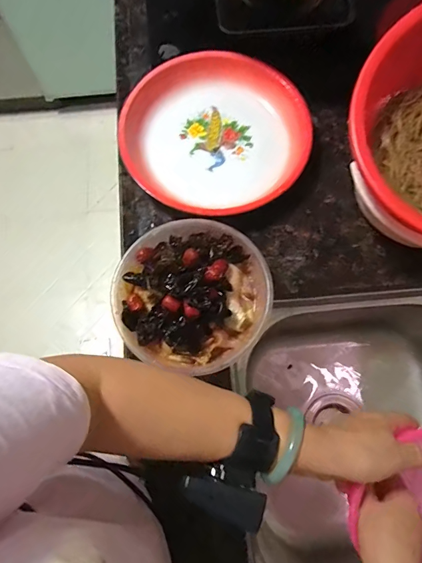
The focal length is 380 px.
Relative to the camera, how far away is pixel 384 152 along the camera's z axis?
0.489 meters

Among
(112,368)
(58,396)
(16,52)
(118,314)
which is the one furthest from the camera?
(16,52)

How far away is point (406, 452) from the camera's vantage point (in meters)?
0.348

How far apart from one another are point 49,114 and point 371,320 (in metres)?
1.535

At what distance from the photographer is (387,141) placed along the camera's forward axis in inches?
19.24

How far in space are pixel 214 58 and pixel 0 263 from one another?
171.6 centimetres

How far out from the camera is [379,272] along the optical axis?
0.520 meters

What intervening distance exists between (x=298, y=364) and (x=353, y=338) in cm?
10.6

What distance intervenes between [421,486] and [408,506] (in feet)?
0.348

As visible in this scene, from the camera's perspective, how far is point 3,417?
0.605 feet

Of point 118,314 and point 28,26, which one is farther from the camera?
point 28,26

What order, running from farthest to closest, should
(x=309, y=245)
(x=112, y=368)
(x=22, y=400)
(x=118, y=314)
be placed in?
1. (x=309, y=245)
2. (x=118, y=314)
3. (x=112, y=368)
4. (x=22, y=400)

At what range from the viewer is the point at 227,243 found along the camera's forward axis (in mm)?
469

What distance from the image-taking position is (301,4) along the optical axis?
0.651m

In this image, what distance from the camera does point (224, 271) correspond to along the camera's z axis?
456mm

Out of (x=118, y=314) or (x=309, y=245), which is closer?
(x=118, y=314)

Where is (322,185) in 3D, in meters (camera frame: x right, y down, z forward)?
(0.166, -0.143, 0.562)

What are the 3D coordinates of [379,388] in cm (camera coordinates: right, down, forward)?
(31.0, 19.8, 69.6)

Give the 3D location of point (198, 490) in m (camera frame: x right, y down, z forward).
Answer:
(-0.010, 0.170, 0.308)

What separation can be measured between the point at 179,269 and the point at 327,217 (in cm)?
24.7

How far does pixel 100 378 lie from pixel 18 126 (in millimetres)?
1675

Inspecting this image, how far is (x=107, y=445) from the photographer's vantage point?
272 mm
